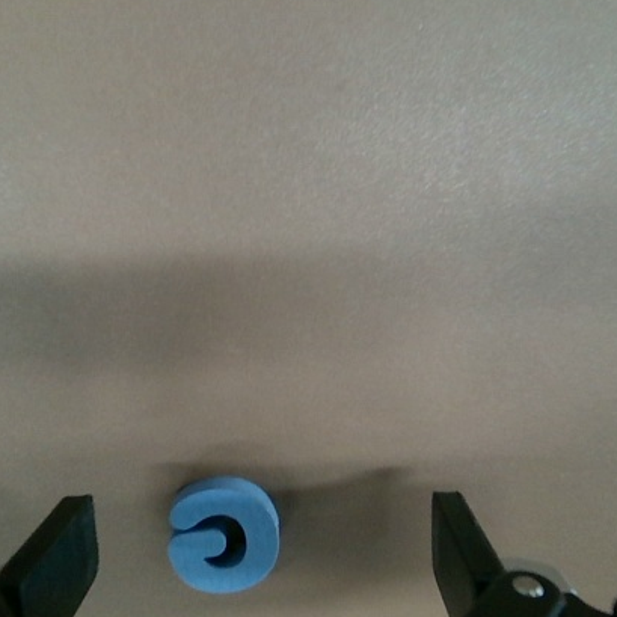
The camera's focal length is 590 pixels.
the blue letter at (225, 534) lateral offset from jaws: left by 1.1 centimetres
